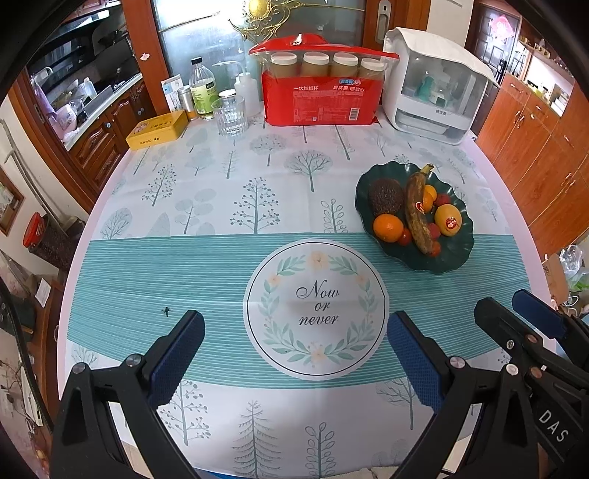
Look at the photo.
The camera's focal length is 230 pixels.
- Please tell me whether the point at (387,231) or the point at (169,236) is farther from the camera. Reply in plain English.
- It's the point at (169,236).
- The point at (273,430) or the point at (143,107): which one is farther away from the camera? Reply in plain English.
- Farther: the point at (143,107)
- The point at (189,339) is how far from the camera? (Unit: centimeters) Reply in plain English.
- Somewhere near 9.3 cm.
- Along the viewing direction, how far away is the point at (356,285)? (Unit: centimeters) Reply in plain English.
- Its depth is about 31.5 cm.
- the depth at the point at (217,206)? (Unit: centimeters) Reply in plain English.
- That's 38.9 cm.
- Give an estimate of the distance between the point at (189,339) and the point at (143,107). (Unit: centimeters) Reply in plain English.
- ~212.8 cm
